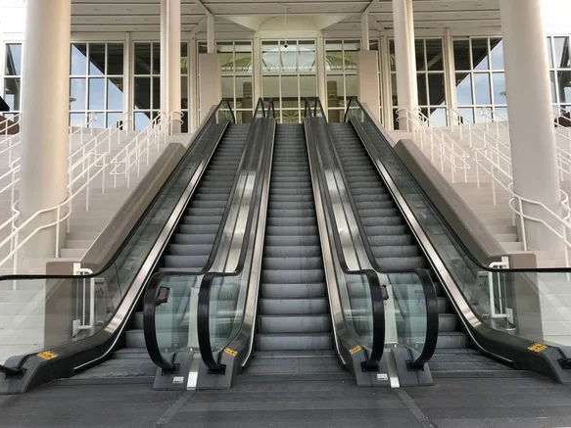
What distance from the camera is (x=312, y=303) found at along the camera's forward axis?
6.10 m

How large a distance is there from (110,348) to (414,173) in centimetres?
600

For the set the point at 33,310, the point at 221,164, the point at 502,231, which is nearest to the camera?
the point at 33,310

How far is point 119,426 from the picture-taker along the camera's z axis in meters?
3.09

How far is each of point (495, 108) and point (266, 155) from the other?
16839 millimetres

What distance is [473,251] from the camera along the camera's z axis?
6.21m

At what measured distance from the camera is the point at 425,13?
20.8m

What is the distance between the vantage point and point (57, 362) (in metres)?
4.33

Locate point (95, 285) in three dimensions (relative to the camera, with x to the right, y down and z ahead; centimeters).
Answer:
(-209, 79, 517)

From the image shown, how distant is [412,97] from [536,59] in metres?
7.71

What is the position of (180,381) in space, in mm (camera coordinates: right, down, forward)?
(-909, 1452, 4081)

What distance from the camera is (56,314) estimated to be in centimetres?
464

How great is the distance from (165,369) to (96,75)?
22.1 metres

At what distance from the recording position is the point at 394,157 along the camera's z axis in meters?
9.50

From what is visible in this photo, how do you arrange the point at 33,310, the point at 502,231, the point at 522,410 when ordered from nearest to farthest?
the point at 522,410, the point at 33,310, the point at 502,231

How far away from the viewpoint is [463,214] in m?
6.82

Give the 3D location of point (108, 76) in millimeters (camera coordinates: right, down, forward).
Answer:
(-8673, -6710, 23023)

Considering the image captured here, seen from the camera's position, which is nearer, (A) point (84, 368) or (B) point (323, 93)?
(A) point (84, 368)

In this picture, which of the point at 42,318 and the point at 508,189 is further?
the point at 508,189

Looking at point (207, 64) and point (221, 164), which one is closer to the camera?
point (221, 164)

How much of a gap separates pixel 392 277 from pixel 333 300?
1663 mm

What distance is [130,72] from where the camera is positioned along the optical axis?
2273 cm

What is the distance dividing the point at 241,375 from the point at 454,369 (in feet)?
6.76
